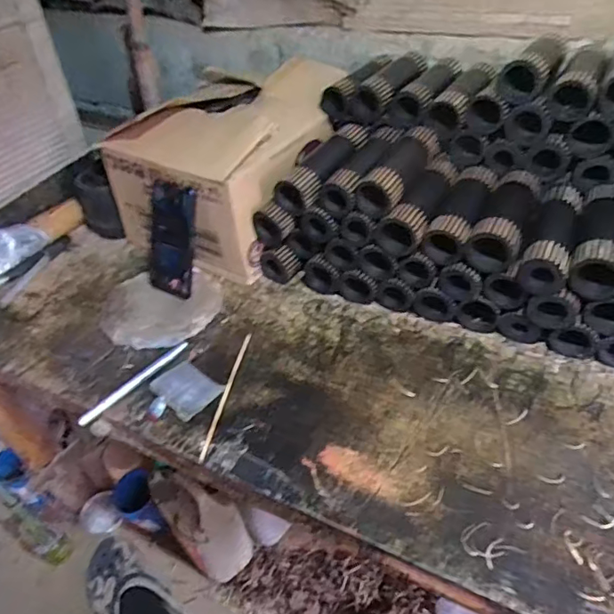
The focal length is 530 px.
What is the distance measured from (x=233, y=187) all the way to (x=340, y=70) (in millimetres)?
353

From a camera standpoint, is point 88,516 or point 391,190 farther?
point 88,516

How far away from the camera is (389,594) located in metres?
0.929

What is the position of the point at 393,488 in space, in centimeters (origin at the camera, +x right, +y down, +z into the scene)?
(8.9, 18.6, 54.3)

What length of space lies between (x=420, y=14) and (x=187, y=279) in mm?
583

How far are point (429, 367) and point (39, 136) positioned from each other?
0.769 meters

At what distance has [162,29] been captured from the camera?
1063mm

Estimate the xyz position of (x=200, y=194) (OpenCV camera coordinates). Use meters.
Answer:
(-0.147, -0.156, 0.732)

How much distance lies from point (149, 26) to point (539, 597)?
3.662 feet

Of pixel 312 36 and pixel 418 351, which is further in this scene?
pixel 312 36

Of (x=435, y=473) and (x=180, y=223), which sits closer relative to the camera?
(x=435, y=473)

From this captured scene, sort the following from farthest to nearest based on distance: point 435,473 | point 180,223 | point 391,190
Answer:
1. point 180,223
2. point 391,190
3. point 435,473

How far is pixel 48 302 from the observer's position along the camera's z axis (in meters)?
0.804

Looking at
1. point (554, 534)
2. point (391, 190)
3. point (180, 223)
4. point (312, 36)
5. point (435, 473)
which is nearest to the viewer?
point (554, 534)

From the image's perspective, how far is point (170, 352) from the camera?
699 millimetres

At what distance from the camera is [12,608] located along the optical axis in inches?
39.94

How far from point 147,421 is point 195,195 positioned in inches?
12.25

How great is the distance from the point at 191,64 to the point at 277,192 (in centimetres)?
56.5

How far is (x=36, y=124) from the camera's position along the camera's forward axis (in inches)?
35.98

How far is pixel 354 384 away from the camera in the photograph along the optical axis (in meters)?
0.651

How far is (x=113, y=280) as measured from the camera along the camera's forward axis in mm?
826

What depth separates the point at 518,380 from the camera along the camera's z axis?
25.23 inches

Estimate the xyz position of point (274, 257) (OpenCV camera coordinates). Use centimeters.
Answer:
(-4.9, -7.4, 79.4)
